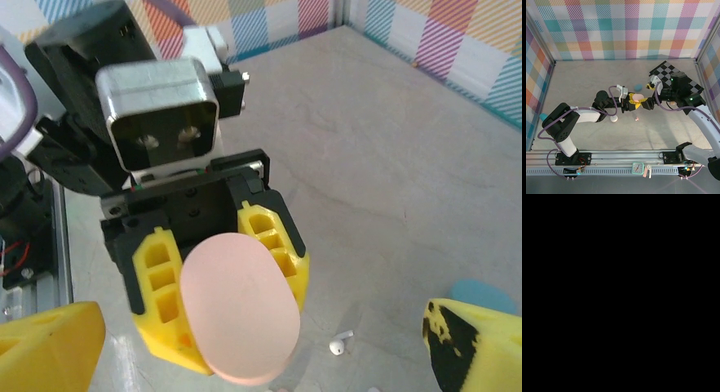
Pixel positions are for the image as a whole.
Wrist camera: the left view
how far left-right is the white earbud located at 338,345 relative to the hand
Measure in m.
right 0.084 m
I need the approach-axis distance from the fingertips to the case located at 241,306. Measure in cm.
approximately 2.2 cm
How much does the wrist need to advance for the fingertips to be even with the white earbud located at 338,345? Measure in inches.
approximately 6.5 in
